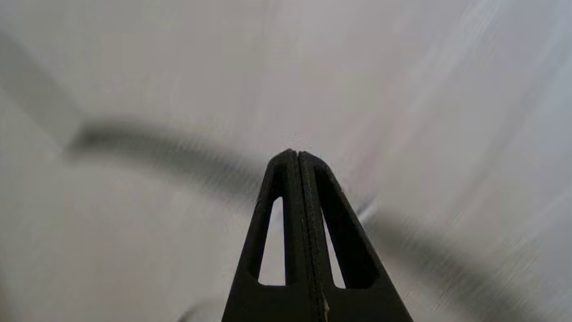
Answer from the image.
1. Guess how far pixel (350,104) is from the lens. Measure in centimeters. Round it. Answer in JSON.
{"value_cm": 34}
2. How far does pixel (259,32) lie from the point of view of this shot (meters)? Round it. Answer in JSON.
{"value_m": 0.33}
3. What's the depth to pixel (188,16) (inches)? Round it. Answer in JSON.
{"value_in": 14}
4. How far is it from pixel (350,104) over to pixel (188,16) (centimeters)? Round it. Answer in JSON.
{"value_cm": 16}
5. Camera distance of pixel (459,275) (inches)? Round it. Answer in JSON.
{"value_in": 15}
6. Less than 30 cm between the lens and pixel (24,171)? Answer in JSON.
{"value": false}
